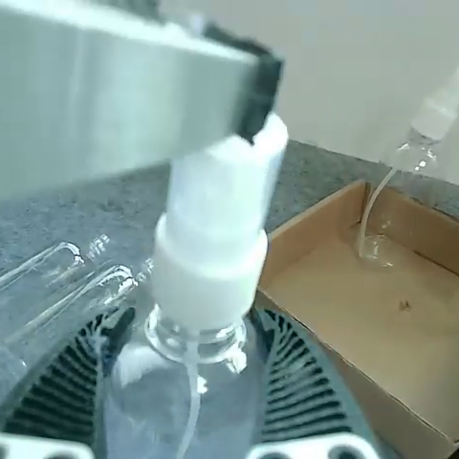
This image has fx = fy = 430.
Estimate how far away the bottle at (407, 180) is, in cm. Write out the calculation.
Actual span ≈ 13.6 cm
Endpoints: (375, 264), (447, 81)
Span in the image = √((447 − 375)² + (264 − 81)²) = 197 px
Distance = focal length × actual span / span in the image = 430 × 13.6 / 197 = 29.7 cm
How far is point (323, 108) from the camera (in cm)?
44.3
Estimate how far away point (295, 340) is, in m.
0.10
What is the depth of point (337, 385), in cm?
8.8
